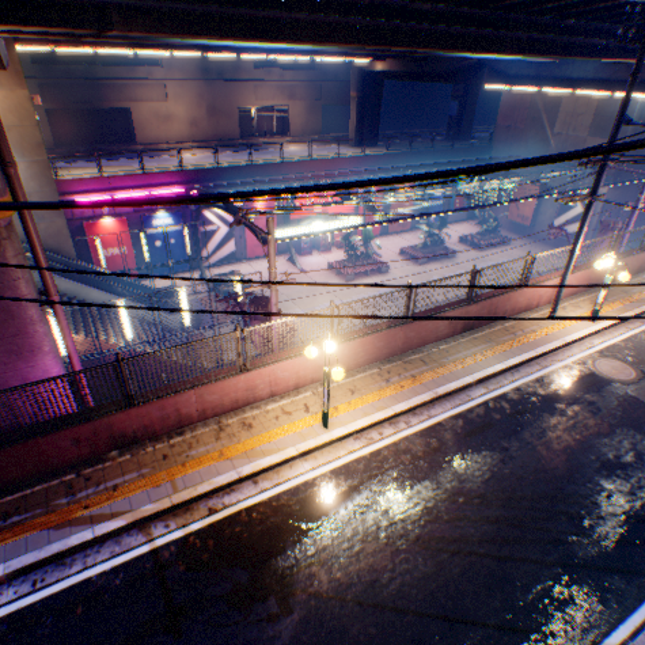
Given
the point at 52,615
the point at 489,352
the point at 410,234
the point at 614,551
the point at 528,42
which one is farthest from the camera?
the point at 410,234

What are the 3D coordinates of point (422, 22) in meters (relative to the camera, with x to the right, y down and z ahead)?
(3.37, -10.00, 15.04)

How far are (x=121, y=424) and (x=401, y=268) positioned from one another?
1111 inches

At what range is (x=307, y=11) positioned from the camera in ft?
42.8

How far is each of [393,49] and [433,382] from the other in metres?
12.0

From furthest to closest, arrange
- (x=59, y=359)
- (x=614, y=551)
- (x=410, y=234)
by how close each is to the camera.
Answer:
1. (x=410, y=234)
2. (x=59, y=359)
3. (x=614, y=551)

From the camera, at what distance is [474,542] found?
313 inches

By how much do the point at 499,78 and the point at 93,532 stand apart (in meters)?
35.7

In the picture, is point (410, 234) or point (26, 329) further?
point (410, 234)

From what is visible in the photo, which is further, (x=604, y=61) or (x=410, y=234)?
(x=410, y=234)

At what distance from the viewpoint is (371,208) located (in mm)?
24178

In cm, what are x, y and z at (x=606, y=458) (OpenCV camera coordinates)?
(654, 315, 985)

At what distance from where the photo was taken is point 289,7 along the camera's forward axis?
503 inches

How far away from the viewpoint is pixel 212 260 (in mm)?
33278

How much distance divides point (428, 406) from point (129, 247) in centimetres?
2550

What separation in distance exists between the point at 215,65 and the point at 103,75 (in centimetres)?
1096

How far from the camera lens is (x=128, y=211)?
2895cm

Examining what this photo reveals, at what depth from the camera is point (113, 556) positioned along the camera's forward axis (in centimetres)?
756

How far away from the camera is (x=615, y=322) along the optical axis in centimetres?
1514

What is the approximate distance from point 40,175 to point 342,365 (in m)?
19.9

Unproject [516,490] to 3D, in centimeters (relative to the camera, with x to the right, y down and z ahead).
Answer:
(410, 357, 899)

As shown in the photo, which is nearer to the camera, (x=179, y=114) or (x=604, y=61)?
(x=604, y=61)

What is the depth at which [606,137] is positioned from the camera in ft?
112
